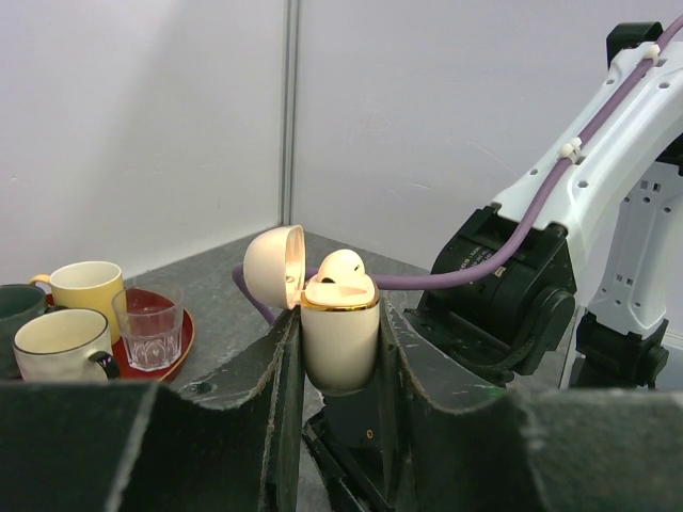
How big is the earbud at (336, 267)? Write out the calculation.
Physical span ≈ 1.4 cm
Endpoints: (317, 274), (361, 260)
Apparent span = √((361 - 317)² + (274 - 260)²) = 46 px
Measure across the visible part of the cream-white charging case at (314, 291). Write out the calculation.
Physical span ≈ 5.0 cm
Endpoints: (272, 229), (372, 375)
Apparent span = √((372 - 272)² + (375 - 229)²) = 177 px
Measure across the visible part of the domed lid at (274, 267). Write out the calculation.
Physical span ≈ 2.2 cm
Endpoints: (274, 229), (274, 306)
Apparent span = 306 - 229 = 77 px
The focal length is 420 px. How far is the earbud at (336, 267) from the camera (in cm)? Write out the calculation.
Depth = focal length × physical span / apparent span = 420 × 1.4 / 46 = 12.8 cm
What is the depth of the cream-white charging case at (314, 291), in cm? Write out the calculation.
Depth = focal length × physical span / apparent span = 420 × 5.0 / 177 = 11.9 cm
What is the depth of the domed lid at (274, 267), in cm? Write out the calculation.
Depth = focal length × physical span / apparent span = 420 × 2.2 / 77 = 12.0 cm
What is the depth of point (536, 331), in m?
0.24
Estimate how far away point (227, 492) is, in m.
0.06
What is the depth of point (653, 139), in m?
0.28
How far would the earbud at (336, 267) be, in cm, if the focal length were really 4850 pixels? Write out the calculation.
Depth = focal length × physical span / apparent span = 4850 × 1.4 / 46 = 147.6 cm
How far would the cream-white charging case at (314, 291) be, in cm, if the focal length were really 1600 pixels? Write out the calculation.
Depth = focal length × physical span / apparent span = 1600 × 5.0 / 177 = 45.2 cm
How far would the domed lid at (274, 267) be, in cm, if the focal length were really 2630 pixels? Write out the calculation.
Depth = focal length × physical span / apparent span = 2630 × 2.2 / 77 = 75.1 cm
